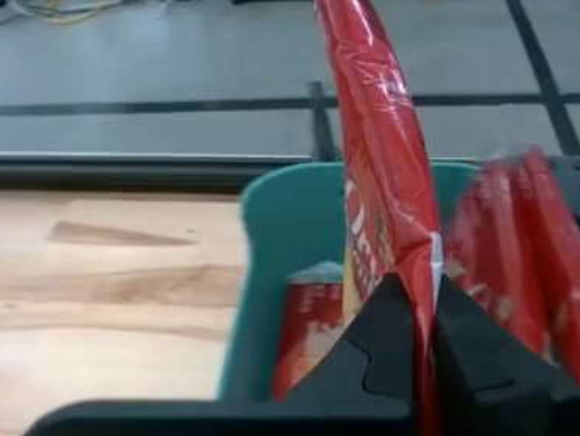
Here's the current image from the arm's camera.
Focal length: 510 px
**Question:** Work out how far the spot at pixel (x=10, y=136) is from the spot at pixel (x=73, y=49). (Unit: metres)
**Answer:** 0.656 m

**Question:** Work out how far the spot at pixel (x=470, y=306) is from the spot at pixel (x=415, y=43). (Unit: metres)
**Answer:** 2.305 m

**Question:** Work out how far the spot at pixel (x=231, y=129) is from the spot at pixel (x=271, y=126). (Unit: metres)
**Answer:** 0.145 m

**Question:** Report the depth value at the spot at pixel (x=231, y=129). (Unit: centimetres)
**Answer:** 192.3 cm

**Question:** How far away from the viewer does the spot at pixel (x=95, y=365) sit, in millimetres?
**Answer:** 298 mm

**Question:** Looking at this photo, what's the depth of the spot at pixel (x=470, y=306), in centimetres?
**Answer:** 8.4 cm

